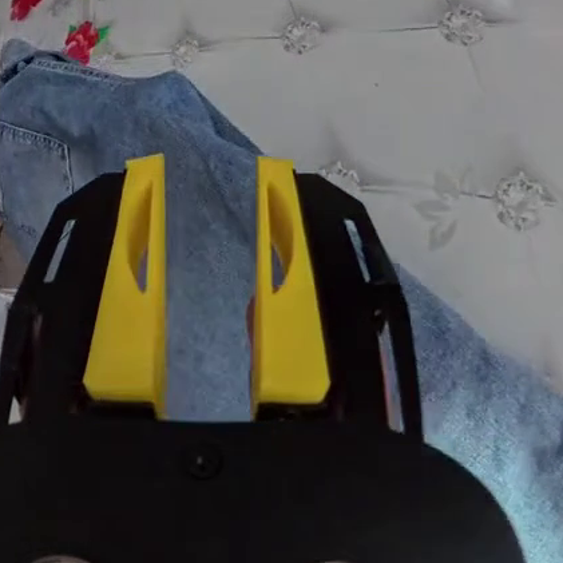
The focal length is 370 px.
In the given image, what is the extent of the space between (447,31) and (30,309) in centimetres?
28.5

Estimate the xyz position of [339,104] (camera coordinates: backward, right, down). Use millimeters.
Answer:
(-249, 46, -122)

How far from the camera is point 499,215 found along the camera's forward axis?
0.712 ft

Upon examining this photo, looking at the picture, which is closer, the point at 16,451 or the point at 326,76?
the point at 16,451

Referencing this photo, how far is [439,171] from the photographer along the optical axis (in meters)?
0.228

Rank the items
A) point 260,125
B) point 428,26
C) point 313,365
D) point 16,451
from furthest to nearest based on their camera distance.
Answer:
1. point 260,125
2. point 428,26
3. point 313,365
4. point 16,451

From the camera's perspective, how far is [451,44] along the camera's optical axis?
21.3 cm

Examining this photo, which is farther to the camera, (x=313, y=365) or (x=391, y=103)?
(x=391, y=103)

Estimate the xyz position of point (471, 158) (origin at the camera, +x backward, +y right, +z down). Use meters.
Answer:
(-0.220, 0.124, -0.069)

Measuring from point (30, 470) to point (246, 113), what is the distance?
284 millimetres

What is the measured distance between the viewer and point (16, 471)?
1.76 inches

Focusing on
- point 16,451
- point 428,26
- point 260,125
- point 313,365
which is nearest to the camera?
point 16,451

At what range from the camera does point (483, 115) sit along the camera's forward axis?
0.698ft

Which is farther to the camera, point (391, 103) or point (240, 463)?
point (391, 103)

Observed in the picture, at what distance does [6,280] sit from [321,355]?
243.1 cm

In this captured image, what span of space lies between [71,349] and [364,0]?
29.7 cm

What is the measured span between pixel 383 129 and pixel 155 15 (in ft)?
0.886

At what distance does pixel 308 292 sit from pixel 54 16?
0.579 meters

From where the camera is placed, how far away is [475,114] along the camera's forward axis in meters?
0.215

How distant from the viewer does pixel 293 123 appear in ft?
0.863

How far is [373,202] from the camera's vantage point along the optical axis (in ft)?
0.811

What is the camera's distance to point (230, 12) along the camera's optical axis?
10.78 inches

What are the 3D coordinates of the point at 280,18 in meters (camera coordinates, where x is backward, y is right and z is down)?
(-0.257, 0.008, -0.211)
